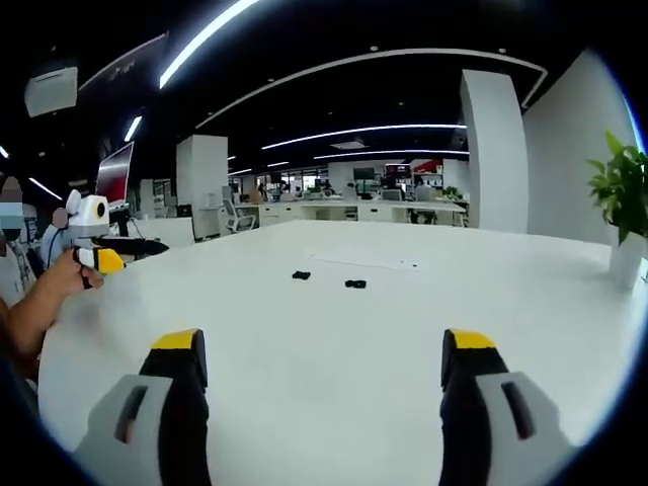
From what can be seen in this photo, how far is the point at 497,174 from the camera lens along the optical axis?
1735 millimetres

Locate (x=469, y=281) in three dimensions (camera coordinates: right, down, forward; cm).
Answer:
(24.8, 7.1, 29.5)

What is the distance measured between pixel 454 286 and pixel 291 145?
5293 millimetres

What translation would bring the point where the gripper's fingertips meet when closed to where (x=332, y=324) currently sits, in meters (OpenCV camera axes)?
(0.000, 0.040, 0.101)

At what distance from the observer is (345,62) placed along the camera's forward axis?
208.4cm

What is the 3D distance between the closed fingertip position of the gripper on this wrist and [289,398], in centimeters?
7.5

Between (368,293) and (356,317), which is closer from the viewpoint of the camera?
(356,317)

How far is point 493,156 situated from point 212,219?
5.004 metres

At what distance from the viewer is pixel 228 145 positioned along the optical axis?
15.876ft

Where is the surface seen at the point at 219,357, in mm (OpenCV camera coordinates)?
(-101, 115, 167)

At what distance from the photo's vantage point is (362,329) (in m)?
0.215

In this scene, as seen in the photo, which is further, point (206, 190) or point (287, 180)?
point (287, 180)

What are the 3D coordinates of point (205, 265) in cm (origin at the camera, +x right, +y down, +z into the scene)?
(-27.3, 5.9, 44.1)

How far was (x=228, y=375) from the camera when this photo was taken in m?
0.146

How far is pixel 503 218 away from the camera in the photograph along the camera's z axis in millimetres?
1808

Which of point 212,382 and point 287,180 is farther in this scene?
point 287,180

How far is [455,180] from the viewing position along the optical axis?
15.171ft

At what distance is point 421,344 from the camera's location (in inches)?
7.00

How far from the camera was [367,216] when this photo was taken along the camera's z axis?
232.5cm

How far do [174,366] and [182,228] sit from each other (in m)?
2.206

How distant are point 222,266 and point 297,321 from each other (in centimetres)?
27.9

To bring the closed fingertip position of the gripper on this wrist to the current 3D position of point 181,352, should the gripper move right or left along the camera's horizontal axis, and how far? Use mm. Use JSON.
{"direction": "left", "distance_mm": 73}

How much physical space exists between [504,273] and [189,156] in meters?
5.221

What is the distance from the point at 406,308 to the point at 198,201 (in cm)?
479.2

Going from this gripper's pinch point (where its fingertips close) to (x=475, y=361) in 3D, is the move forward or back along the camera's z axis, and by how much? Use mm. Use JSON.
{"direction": "back", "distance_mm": 66}

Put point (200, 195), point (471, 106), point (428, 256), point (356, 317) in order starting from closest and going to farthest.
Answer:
point (356, 317)
point (428, 256)
point (471, 106)
point (200, 195)

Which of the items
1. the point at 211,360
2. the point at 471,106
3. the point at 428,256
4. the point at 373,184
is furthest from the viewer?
the point at 373,184
